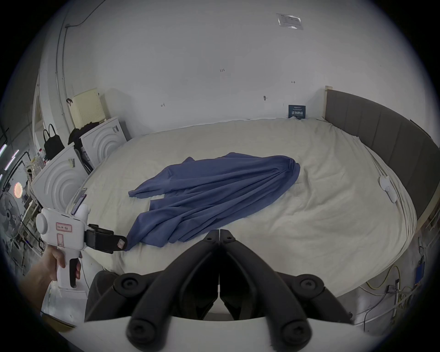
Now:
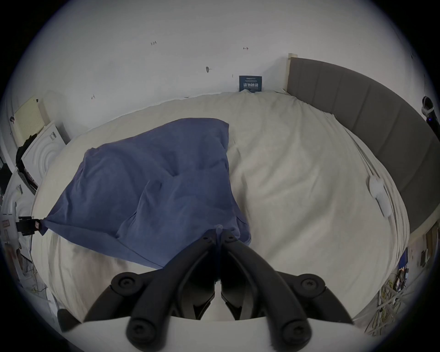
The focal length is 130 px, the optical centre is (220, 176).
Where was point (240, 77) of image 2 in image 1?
[289, 106]
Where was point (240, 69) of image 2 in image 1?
[289, 99]
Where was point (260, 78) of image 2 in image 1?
[304, 107]
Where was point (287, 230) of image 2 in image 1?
[329, 193]
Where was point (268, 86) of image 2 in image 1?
[311, 114]
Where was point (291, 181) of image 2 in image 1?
[329, 173]
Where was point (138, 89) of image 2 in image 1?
[207, 107]
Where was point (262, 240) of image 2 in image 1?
[318, 195]
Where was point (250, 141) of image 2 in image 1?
[305, 152]
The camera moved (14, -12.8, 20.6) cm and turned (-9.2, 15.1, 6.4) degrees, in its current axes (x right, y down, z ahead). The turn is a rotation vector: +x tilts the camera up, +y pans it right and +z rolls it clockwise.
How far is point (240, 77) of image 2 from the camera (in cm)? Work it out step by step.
Match in image 1: (289, 106)
Lens distortion: too large to triangulate
Estimated depth ≈ 75.8 cm
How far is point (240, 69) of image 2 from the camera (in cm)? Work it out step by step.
Match in image 1: (289, 99)
Lens distortion: too large to triangulate
Estimated depth ≈ 71.6 cm
